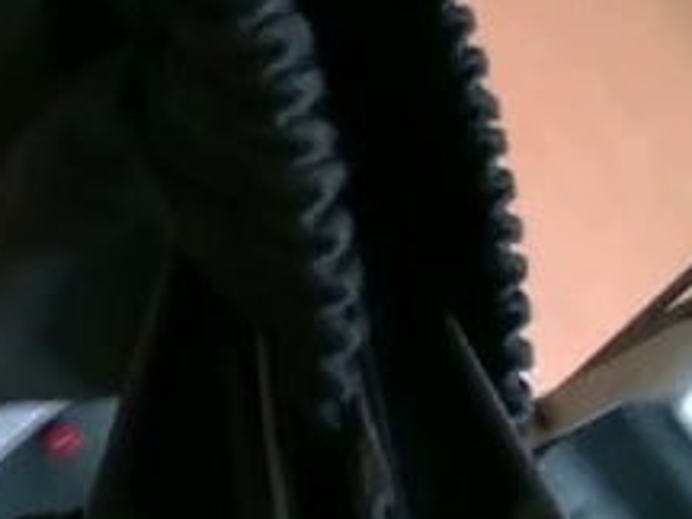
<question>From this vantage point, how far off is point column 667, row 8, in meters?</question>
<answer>Estimated at 1.58m.</answer>
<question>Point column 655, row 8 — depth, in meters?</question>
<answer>1.57m, roughly.</answer>
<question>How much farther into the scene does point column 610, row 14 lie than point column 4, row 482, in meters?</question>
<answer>Point column 610, row 14 sits 0.64m further back.</answer>
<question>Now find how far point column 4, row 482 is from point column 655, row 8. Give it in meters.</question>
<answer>roughly 1.14m</answer>
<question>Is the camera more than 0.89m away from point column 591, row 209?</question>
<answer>Yes</answer>
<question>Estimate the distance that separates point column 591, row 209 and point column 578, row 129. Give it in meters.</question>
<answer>Roughly 0.11m in a straight line.</answer>
